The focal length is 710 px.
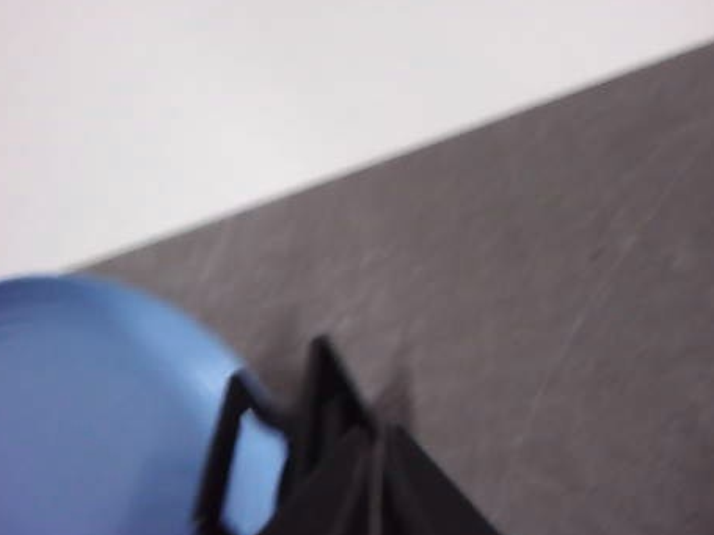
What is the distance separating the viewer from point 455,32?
67.7 centimetres

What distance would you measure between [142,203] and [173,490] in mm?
471

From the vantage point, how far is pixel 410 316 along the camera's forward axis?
50.0 cm

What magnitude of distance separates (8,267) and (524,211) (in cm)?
60.7

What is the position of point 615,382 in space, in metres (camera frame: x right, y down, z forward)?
(0.139, 0.062, 0.378)

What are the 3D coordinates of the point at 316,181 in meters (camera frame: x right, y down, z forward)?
(-0.044, -0.093, 0.763)

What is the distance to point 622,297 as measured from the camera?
0.429 meters

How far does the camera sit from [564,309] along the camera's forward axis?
44.1 cm

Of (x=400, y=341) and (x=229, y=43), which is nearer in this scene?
(x=400, y=341)

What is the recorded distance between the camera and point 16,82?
71.3 cm

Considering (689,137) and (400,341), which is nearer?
(400,341)

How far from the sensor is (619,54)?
2.238 feet

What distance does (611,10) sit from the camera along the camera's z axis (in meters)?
0.662

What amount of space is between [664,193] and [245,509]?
1.162 feet

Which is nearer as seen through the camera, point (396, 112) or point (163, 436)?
point (163, 436)

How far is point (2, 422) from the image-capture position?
1.098 feet

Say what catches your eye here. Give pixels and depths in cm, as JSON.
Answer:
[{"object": "blue plate", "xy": [63, 447], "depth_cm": 34.8}]

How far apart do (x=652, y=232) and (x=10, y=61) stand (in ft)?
1.993
